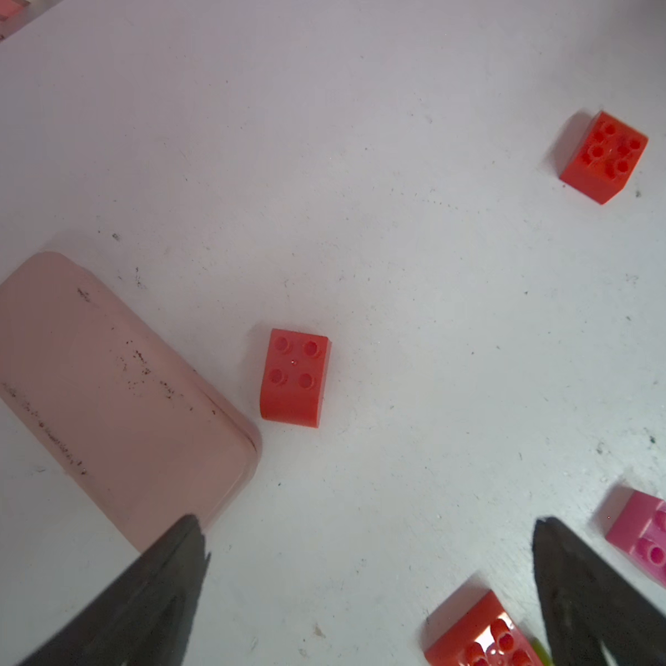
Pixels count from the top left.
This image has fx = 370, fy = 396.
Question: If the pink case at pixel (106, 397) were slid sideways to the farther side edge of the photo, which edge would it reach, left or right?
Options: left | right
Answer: right

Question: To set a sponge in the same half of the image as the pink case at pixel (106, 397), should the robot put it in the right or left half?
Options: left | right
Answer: left

